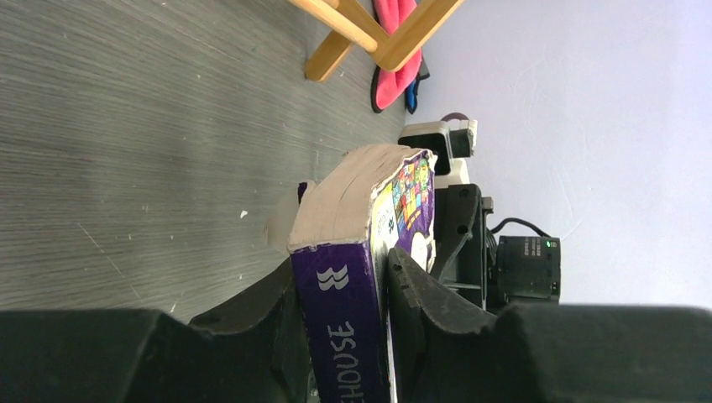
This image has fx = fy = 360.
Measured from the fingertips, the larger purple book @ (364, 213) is 4.9 cm away.
